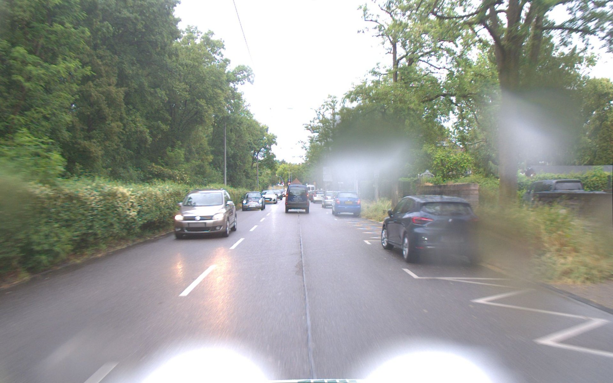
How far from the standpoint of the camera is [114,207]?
13.6m

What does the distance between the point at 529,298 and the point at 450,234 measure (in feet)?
11.6

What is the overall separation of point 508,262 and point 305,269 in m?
4.20

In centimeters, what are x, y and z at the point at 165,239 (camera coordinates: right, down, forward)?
(-474, 160, 1674)

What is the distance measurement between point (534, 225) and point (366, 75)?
55.0 feet

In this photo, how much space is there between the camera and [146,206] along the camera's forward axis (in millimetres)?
16144

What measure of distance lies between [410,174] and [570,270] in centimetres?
3346

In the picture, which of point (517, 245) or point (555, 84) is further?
point (555, 84)

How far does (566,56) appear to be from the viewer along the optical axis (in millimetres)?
13957

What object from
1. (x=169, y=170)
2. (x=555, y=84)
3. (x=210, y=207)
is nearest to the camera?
(x=210, y=207)

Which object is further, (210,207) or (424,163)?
(424,163)

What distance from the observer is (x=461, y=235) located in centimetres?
1090

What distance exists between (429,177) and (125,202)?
2697 cm

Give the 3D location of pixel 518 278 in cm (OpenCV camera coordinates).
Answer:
(410, 171, 1024)

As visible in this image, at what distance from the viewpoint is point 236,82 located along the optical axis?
68898 mm

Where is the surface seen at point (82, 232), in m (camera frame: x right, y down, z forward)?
(-5.07, 0.94, 11.41)

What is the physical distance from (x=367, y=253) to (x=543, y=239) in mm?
4197

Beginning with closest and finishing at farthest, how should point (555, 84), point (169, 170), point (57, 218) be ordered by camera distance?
point (57, 218), point (555, 84), point (169, 170)

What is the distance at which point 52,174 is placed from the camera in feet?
33.1

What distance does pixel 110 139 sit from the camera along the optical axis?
31.9m

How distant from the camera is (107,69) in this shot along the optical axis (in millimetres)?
31632

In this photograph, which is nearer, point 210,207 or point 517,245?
point 517,245

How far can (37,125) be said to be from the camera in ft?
77.0
